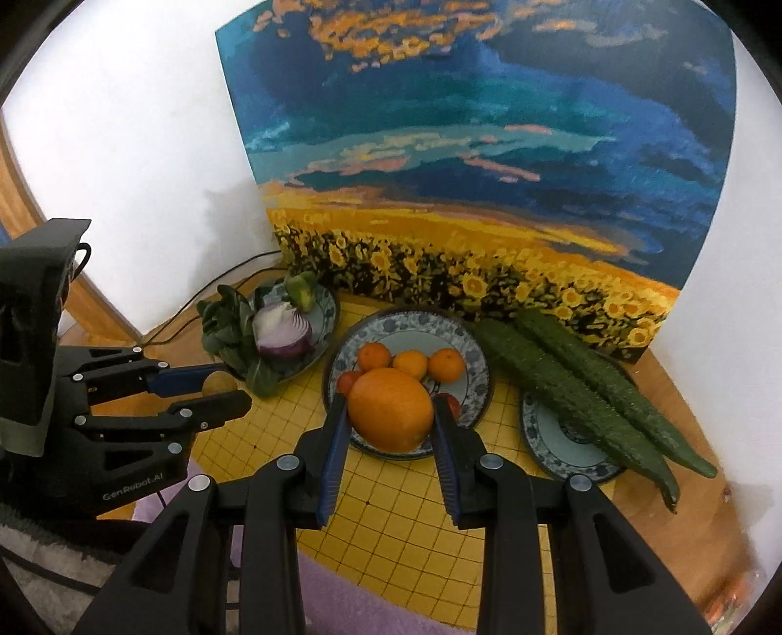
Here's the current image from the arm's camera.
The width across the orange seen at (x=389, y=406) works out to 3.3 centimeters.
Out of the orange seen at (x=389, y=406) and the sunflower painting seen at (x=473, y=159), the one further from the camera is the sunflower painting.
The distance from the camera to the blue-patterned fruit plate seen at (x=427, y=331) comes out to 33.6 centimeters.
